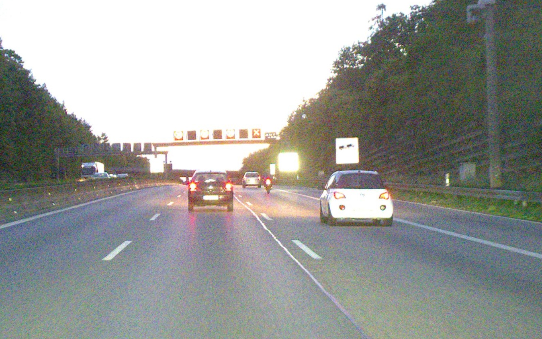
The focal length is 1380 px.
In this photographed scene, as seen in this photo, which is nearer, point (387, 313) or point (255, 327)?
point (255, 327)

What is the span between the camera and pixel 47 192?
4869cm

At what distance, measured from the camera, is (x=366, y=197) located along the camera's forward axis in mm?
34601

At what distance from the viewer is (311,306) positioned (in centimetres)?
1498

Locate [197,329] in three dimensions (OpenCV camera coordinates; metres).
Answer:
(-0.68, 1.48, 12.79)

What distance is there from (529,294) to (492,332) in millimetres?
3883

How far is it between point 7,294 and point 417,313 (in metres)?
5.08

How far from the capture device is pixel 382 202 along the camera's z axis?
113 ft

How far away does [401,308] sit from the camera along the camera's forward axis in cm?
1496

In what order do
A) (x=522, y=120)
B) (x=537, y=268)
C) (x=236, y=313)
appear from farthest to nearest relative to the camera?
(x=522, y=120)
(x=537, y=268)
(x=236, y=313)

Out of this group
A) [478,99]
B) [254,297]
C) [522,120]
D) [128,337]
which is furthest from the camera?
[478,99]

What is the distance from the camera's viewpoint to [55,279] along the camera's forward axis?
60.6 ft

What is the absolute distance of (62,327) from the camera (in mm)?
12993

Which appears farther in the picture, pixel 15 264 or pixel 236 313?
pixel 15 264

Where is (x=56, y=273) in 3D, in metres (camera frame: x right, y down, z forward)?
(-3.03, 1.46, 19.32)

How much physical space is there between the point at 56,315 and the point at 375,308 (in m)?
3.40

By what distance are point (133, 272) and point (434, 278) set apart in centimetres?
422

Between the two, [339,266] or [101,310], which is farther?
[339,266]

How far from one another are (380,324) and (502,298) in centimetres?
300

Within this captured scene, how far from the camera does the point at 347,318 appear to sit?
13.8 metres

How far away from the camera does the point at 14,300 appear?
15520mm

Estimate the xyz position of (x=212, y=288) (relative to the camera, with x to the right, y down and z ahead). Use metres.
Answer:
(-0.73, 1.47, 17.19)

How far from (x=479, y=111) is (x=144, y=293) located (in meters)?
62.9
